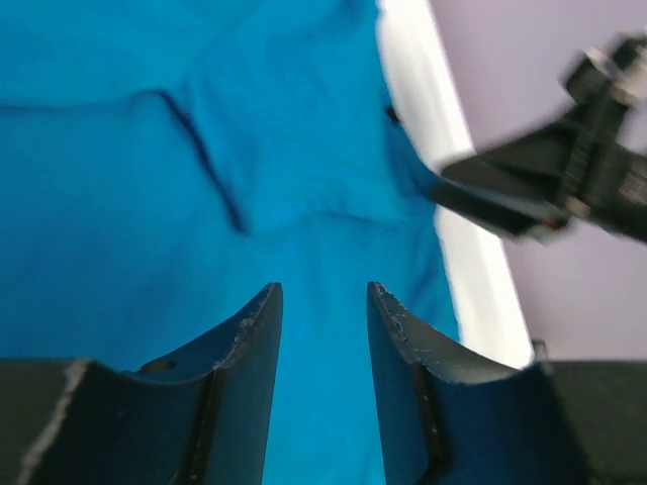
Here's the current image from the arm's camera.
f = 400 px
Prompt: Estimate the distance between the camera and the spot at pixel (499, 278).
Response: Looks like 49.9 cm.

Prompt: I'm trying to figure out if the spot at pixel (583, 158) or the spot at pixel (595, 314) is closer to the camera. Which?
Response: That would be the spot at pixel (583, 158).

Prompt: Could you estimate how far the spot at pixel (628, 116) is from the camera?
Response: About 24.7 cm.

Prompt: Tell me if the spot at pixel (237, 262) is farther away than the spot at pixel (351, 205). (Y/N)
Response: N

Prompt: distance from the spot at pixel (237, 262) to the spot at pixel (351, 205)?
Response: approx 9.6 cm

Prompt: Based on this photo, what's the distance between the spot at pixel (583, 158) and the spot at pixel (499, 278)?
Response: Approximately 28.2 cm.

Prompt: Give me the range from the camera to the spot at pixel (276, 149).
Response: It's roughly 21.1 cm from the lens.

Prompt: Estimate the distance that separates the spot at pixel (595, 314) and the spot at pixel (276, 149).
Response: I'd say 56.8 cm.

